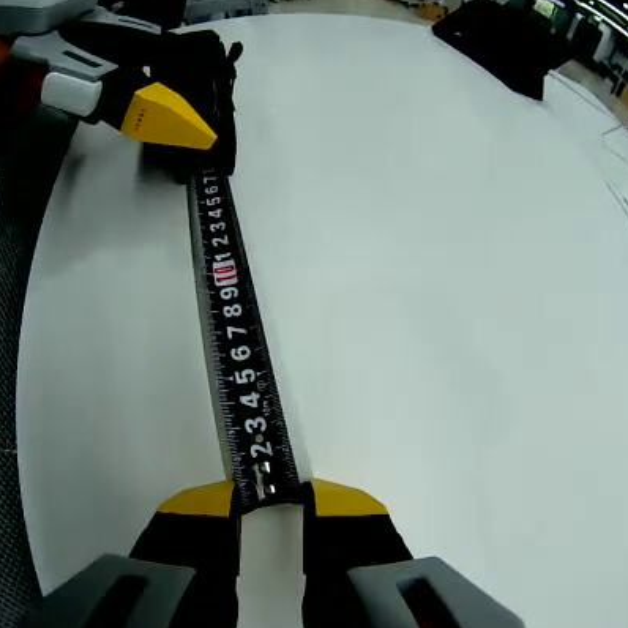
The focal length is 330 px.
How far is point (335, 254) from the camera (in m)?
0.17
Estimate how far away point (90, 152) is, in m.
0.22
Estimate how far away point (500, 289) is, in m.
0.16
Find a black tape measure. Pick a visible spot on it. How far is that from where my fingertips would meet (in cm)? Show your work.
Where the fingertips would meet: at (283, 467), depth ≈ 12.5 cm
Black tape measure: at (243, 384), depth ≈ 12.3 cm
Ahead = object depth - fingertip depth = 12.3 - 12.5 = -0.2 cm
Right of the fingertips ≈ -1.5 cm
Down from the fingertips ≈ -3.6 cm
Straight-line distance = √(ahead² + right² + down²) = √((-0.2)² + (-1.5)² + (-3.6)²) = 3.9 cm
